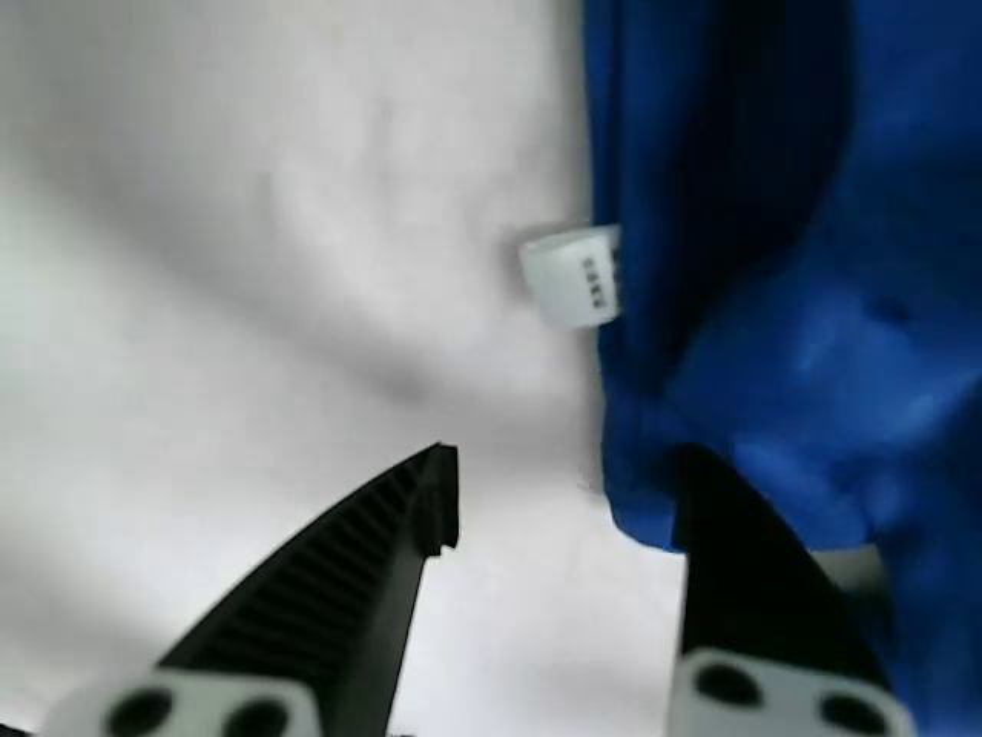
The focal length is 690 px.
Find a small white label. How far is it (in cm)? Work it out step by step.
Location: (574, 275)
Opposite edges: (569, 231), (570, 328)
Span in the image = √((570 − 569)² + (328 − 231)²) = 97 px
True span ≈ 1.9 cm
Depth = focal length × true span ÷ span in the image = 690 × 1.9 ÷ 97 = 13.5 cm
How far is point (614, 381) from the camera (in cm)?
13.6
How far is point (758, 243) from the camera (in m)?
0.113
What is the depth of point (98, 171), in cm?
12.6
